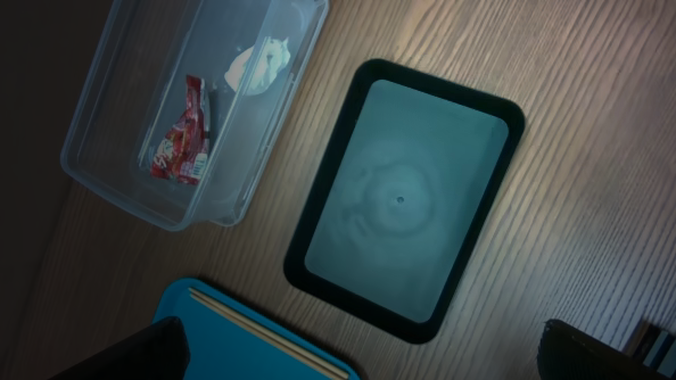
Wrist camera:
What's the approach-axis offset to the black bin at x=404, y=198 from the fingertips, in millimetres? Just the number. 321
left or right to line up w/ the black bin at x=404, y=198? right
